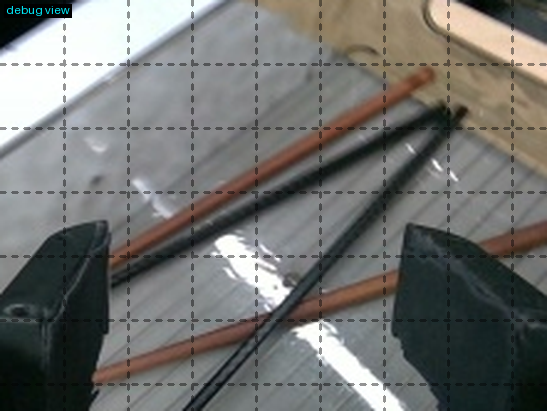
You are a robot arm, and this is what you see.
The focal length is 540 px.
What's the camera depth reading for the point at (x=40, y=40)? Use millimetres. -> 310
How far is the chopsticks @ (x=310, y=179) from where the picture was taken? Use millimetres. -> 249
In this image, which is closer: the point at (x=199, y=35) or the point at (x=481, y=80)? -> point at (x=199, y=35)
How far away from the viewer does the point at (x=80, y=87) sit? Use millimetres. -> 288
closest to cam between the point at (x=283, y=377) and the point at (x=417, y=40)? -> point at (x=283, y=377)
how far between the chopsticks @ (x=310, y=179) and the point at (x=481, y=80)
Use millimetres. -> 88
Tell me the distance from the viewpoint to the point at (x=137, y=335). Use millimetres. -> 210
